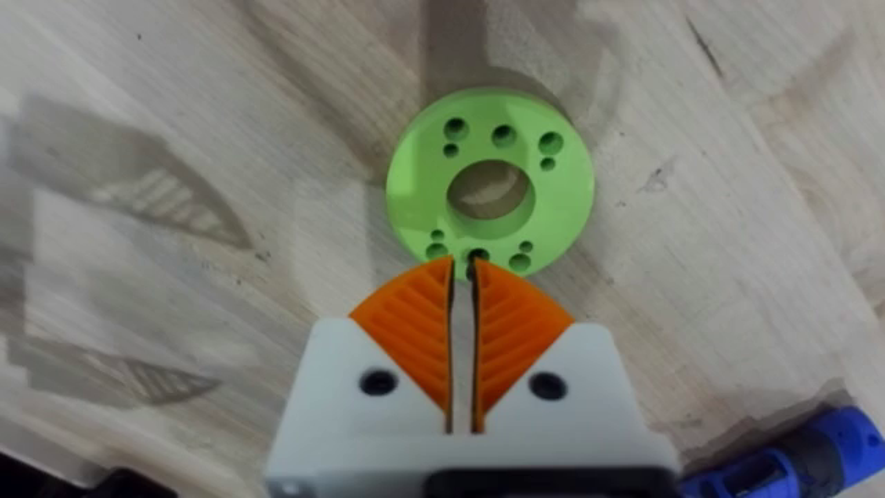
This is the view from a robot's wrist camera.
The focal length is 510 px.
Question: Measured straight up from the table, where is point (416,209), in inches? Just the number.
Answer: 0.7

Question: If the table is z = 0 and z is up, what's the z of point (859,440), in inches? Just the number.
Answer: 1.1

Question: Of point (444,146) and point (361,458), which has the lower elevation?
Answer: point (444,146)

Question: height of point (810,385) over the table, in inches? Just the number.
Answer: 0.0

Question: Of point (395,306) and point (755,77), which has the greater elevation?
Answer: point (395,306)

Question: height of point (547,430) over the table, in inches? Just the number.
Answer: 5.7

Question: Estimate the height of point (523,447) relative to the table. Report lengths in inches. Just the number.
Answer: 5.9

